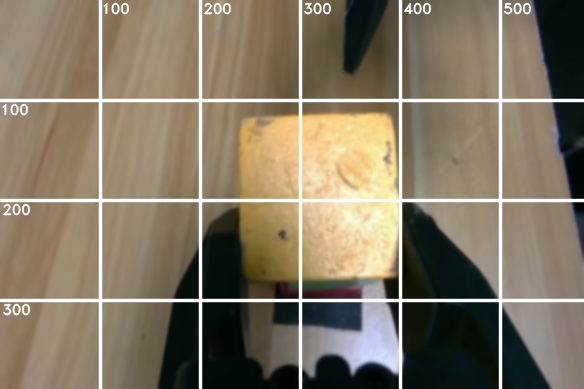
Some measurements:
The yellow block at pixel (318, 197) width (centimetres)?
4.0 centimetres.
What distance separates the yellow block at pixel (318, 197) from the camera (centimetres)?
10.2 centimetres.
